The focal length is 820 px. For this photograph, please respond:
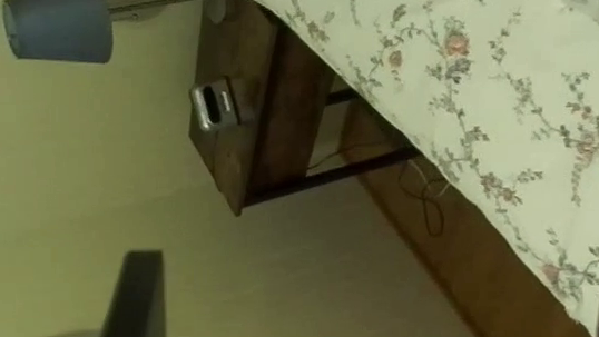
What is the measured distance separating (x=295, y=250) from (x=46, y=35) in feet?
3.461

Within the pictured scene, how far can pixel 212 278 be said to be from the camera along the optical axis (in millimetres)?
2248

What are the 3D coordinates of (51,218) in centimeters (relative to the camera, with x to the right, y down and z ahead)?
(-69.5, 14.1, 224.0)

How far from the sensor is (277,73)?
172.0 centimetres

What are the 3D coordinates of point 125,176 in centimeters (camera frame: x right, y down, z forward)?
(-49.3, 2.2, 226.9)

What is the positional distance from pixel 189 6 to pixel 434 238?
3.086 feet

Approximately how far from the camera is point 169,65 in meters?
2.036

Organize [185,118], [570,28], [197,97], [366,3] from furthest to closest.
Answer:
[185,118] → [197,97] → [366,3] → [570,28]

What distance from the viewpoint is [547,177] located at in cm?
78.0

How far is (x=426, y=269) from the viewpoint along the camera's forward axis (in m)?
2.371

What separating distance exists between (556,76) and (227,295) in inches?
62.94

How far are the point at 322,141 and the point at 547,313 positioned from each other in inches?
31.67

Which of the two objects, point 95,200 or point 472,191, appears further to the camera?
point 95,200

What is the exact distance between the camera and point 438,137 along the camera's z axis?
0.906m

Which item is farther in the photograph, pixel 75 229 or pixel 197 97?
pixel 75 229

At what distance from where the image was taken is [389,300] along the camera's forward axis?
2288 mm

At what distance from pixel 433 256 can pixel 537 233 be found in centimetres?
154.4

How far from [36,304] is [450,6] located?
1.620 metres

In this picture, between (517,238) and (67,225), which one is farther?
(67,225)

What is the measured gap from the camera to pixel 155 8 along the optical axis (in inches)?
72.88

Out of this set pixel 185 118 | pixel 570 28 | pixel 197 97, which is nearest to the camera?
pixel 570 28

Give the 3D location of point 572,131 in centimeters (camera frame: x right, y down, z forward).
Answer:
(23.9, -3.2, 74.0)

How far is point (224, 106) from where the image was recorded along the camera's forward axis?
6.015 ft
